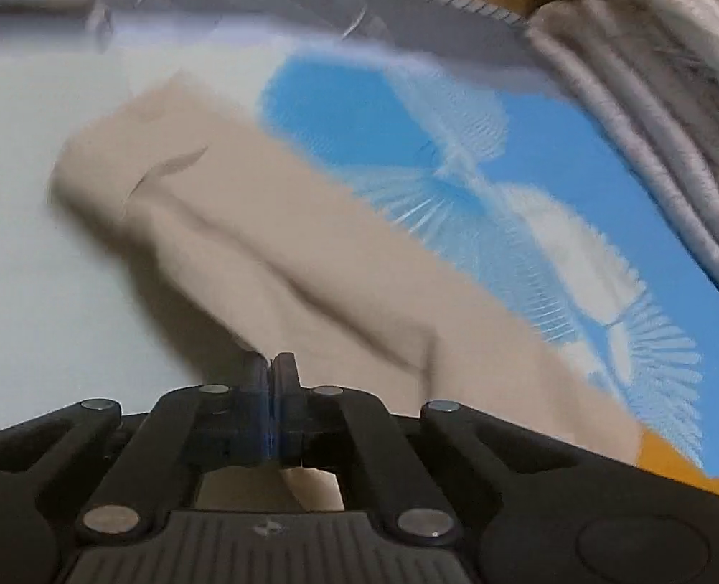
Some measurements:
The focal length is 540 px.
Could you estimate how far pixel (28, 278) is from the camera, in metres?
That's 0.187 metres.
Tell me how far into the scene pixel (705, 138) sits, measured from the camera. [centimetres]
Somewhere near 55.6 centimetres.
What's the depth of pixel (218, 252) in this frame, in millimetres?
220 millimetres, roughly.
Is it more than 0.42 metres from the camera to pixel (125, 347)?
no
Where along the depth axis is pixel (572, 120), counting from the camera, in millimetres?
606 millimetres, roughly.
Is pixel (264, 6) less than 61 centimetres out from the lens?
yes
